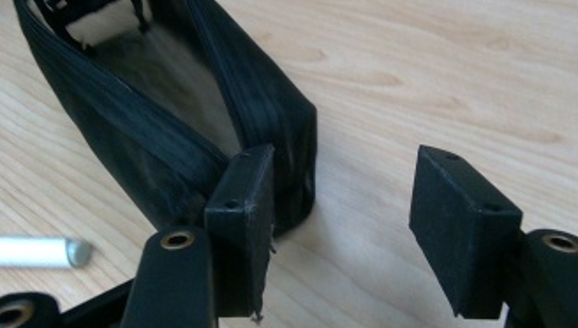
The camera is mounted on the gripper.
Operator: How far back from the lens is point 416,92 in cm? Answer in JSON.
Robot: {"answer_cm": 20.8}
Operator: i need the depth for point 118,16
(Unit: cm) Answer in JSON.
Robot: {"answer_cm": 26.5}
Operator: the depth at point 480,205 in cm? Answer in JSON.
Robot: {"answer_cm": 7.2}
